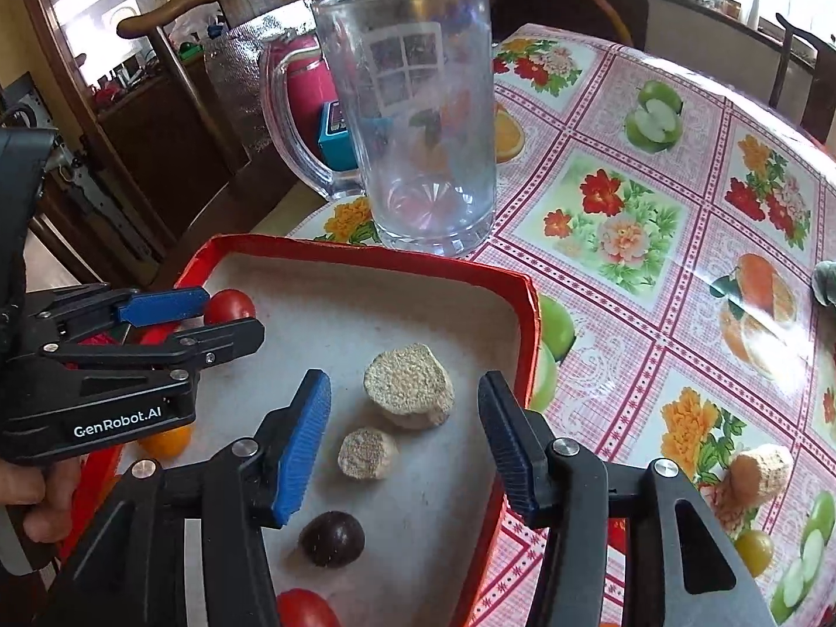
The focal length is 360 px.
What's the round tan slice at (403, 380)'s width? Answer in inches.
The width of the round tan slice at (403, 380) is 1.2 in.
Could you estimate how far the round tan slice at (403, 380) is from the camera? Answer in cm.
In camera coordinates, the round tan slice at (403, 380) has a depth of 14.0 cm.
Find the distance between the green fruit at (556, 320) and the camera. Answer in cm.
The green fruit at (556, 320) sits 17.6 cm from the camera.
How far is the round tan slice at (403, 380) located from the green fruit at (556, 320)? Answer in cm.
The real-world distance between the round tan slice at (403, 380) and the green fruit at (556, 320) is approximately 9.0 cm.
